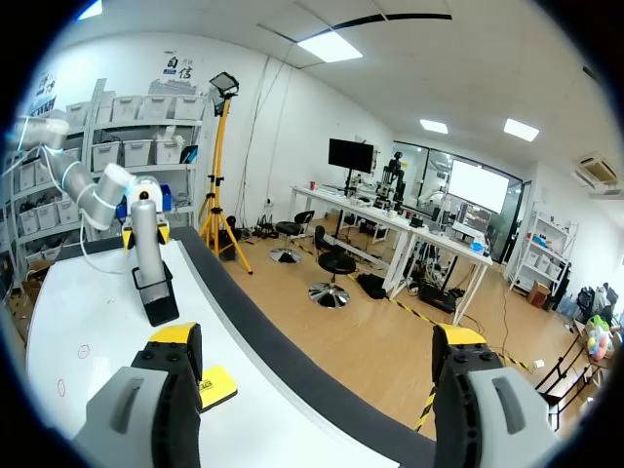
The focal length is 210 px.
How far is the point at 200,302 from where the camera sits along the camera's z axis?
387 millimetres

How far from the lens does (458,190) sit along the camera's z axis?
1.595m

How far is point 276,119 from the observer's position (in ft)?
8.408

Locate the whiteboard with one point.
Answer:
(98, 323)

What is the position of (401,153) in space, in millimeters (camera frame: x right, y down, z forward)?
(1650, -1682, 3560)

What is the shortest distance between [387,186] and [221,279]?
9.610ft

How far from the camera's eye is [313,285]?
1.923 metres

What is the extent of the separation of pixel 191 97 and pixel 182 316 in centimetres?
189.5

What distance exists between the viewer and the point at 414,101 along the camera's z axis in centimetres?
276.0

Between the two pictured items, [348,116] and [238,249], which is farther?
[348,116]

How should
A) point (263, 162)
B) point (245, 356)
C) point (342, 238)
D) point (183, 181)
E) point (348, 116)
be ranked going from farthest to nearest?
point (348, 116) > point (342, 238) > point (263, 162) > point (183, 181) > point (245, 356)

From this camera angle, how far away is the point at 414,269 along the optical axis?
2514 millimetres

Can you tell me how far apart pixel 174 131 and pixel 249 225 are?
1773 millimetres

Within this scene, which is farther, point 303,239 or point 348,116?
point 348,116

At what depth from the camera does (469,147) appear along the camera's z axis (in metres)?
3.821

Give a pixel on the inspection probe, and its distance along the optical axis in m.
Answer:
(144, 229), 0.244 m

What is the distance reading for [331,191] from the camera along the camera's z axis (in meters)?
2.572

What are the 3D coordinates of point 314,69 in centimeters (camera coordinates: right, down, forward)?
(-4.6, -267.3, 243.2)

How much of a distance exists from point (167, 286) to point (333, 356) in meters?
1.169
